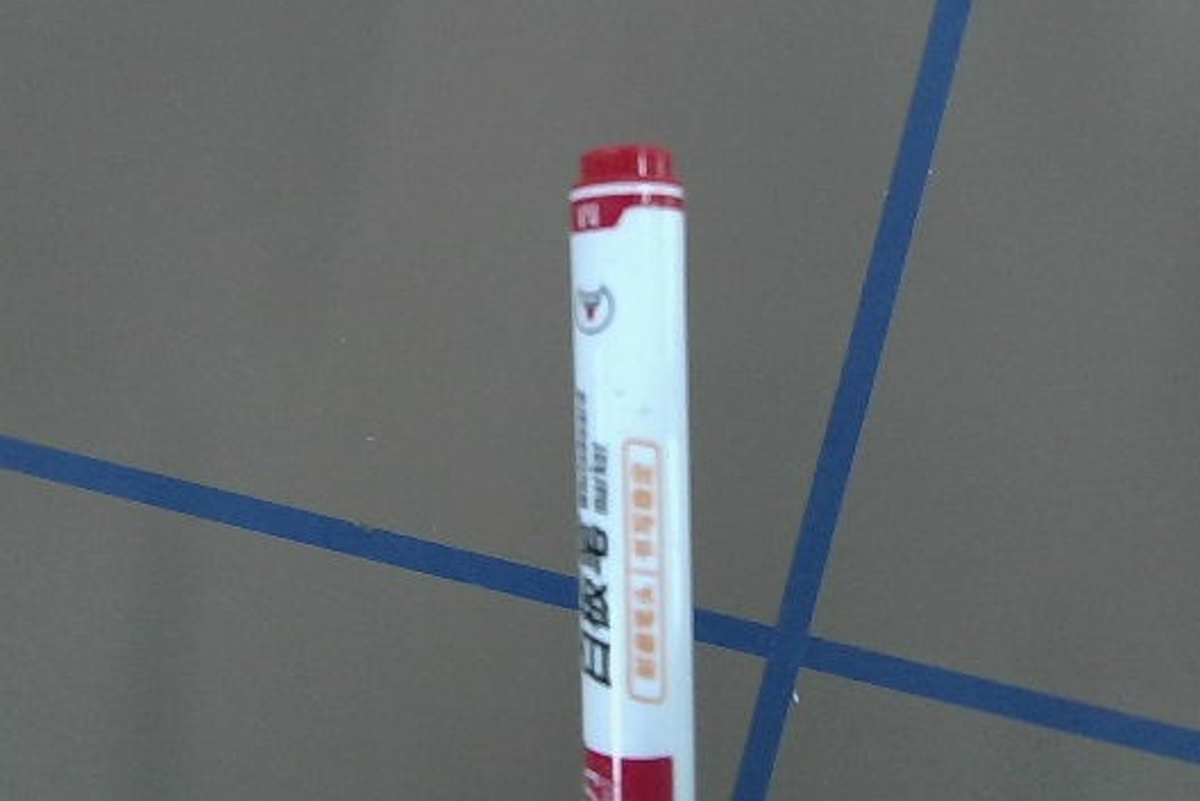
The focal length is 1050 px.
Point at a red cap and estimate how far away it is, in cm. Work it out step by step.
Pixel: (615, 162)
Opposite edges: (581, 166), (672, 163)
Span in pixels = √((672 - 581)² + (166 - 163)²) = 91 px
Real span ≈ 1.1 cm
Depth = focal length × real span / span in pixels = 1050 × 1.1 / 91 = 12.7 cm
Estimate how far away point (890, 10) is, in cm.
31.1
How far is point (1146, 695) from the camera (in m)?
0.320
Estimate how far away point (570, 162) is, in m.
0.317
